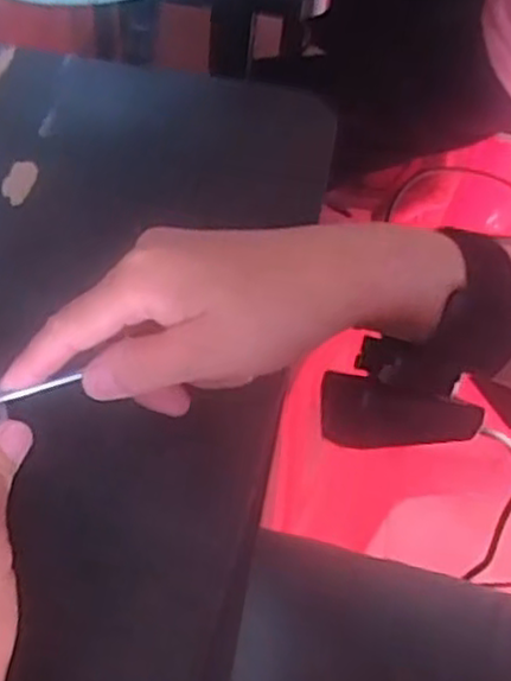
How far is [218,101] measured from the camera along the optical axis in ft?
1.653

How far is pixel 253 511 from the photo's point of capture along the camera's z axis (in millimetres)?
351

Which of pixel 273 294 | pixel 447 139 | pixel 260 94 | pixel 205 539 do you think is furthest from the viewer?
pixel 447 139

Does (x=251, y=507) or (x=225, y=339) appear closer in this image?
(x=225, y=339)

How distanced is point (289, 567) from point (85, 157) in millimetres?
271

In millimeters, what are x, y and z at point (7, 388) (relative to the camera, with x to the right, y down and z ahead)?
(-102, 20, 337)

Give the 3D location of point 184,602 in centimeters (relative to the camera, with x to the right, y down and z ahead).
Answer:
(-2.8, 10.3, 32.7)

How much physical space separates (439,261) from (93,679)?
208 mm

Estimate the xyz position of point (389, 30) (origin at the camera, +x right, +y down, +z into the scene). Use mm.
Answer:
(164, -382, 1037)

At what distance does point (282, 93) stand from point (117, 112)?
10.2 cm

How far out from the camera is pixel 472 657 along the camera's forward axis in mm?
479

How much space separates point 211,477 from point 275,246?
0.104m

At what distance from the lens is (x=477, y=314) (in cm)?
34.2

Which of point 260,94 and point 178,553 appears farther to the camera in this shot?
point 260,94

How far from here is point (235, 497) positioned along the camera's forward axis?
1.160 feet

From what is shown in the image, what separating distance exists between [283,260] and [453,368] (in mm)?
88

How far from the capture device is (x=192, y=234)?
0.336m

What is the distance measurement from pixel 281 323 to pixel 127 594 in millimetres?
123

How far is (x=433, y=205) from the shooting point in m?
1.219

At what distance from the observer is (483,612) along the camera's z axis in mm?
508

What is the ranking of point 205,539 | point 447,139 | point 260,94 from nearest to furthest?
point 205,539, point 260,94, point 447,139

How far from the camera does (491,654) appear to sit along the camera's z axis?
483 mm

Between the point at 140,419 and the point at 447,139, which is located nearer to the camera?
the point at 140,419
